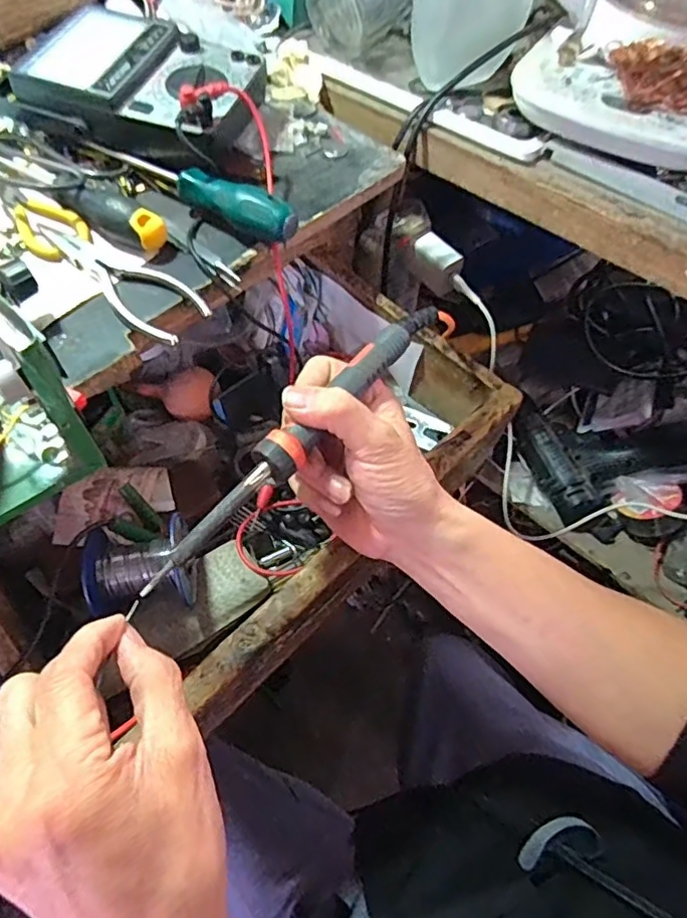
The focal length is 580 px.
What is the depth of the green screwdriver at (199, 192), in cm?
41.7
